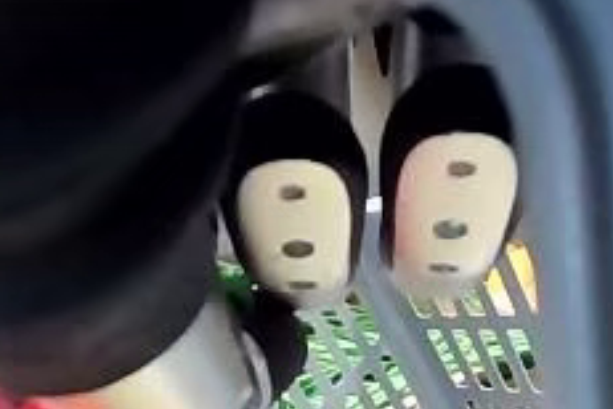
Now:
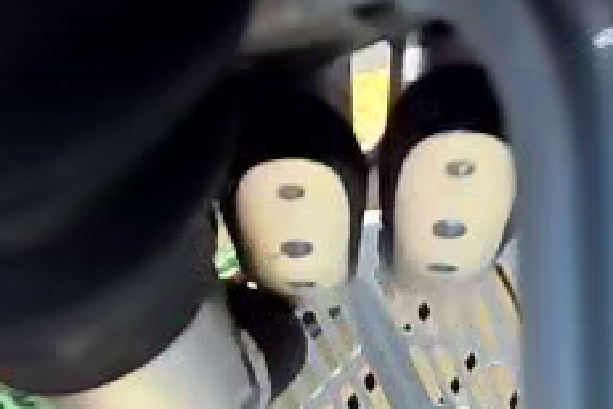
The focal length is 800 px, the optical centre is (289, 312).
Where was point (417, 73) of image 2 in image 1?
on the gripper
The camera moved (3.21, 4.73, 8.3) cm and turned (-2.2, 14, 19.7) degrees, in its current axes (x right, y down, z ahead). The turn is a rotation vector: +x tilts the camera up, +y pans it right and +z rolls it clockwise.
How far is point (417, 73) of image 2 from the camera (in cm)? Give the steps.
In image 1: it moves with the camera, so can't triangulate
Depth by eye ≈ 9.3 cm
